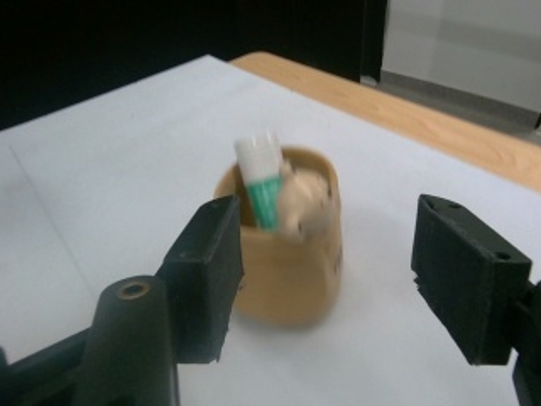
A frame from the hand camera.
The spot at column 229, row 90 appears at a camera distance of 19.0 in.
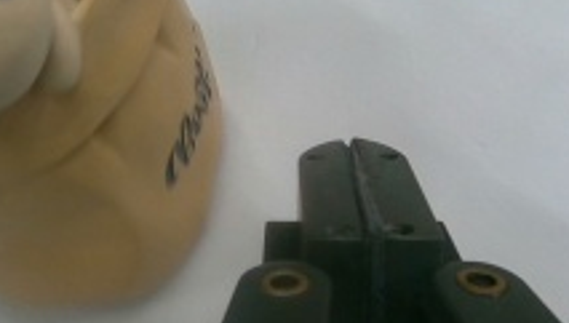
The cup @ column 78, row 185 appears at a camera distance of 4.2 in.
